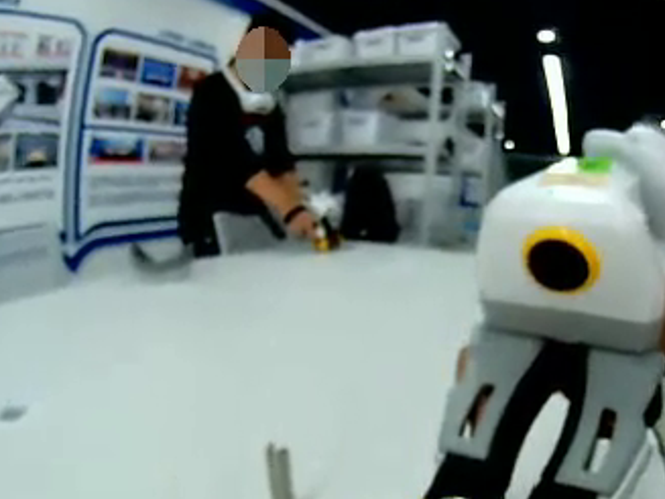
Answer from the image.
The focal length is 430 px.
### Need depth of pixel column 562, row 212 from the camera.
Pixel column 562, row 212 sits about 12.3cm away.

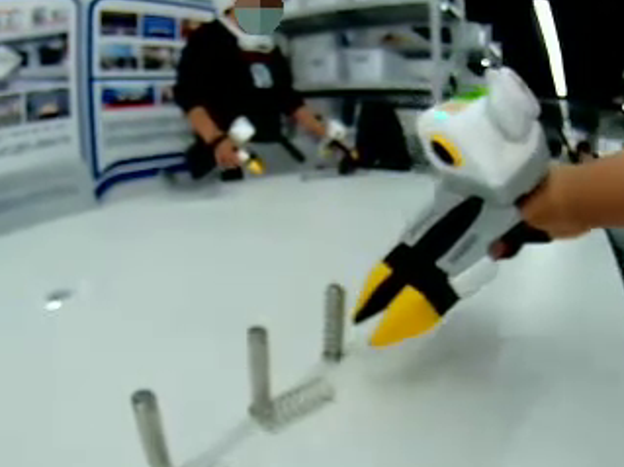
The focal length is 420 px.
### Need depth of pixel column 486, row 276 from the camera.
Pixel column 486, row 276 sits about 25.0cm away.

